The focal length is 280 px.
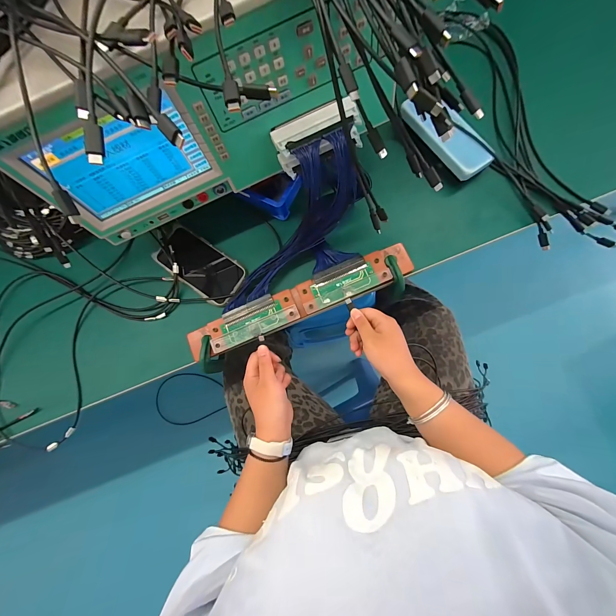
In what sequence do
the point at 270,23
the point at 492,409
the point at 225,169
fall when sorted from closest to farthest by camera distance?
the point at 270,23 → the point at 225,169 → the point at 492,409

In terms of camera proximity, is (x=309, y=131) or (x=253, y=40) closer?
(x=253, y=40)

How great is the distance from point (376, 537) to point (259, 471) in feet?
0.61

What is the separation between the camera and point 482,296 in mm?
1498

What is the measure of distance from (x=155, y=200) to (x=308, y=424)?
466 millimetres

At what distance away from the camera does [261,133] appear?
328 millimetres

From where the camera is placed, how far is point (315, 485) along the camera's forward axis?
287mm

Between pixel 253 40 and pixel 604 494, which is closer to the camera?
pixel 253 40

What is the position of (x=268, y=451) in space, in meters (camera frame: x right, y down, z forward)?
(-0.053, 0.190, 0.370)

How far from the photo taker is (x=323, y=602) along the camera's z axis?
202 mm

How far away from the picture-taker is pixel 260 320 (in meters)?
0.42

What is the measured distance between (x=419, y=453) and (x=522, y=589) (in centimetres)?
11.5

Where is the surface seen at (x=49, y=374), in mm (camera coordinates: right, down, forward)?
(-425, 110, 461)

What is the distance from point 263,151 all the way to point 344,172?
0.339 ft

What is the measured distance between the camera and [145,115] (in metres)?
0.20

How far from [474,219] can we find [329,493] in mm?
451

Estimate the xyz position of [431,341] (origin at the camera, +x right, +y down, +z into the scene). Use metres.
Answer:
(0.261, 0.071, 0.593)

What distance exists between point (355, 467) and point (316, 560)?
0.10 meters

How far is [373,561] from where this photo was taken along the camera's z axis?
0.711ft

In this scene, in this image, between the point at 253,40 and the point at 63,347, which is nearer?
the point at 253,40

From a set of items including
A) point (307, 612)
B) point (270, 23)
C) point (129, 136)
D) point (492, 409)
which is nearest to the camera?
point (307, 612)

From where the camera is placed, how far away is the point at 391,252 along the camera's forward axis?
43.4 centimetres

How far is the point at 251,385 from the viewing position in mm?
400
